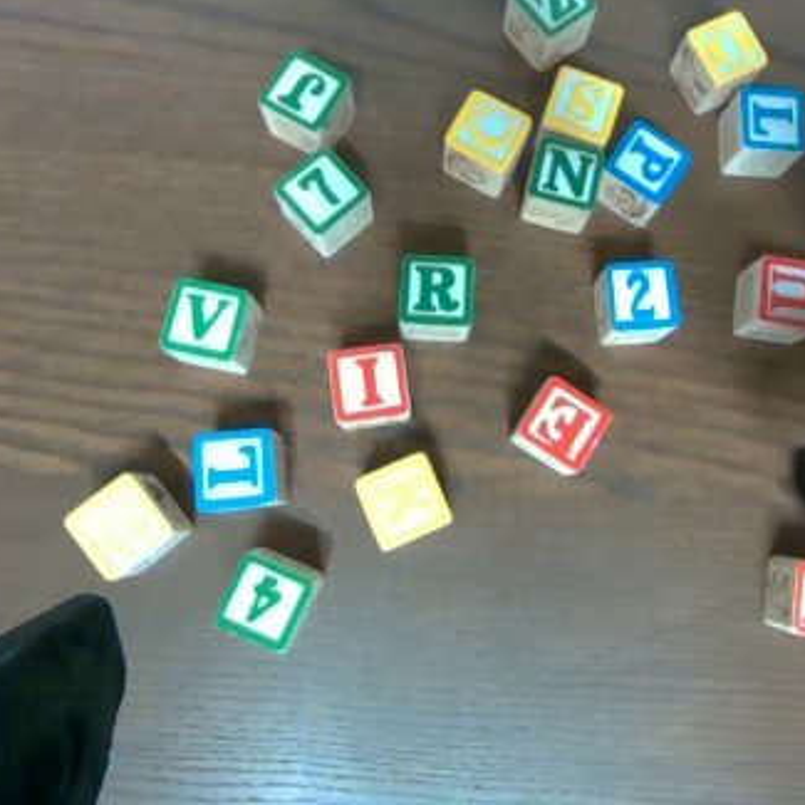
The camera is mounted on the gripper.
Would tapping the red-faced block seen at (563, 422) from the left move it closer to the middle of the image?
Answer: No
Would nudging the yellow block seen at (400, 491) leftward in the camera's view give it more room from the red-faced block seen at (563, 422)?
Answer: Yes
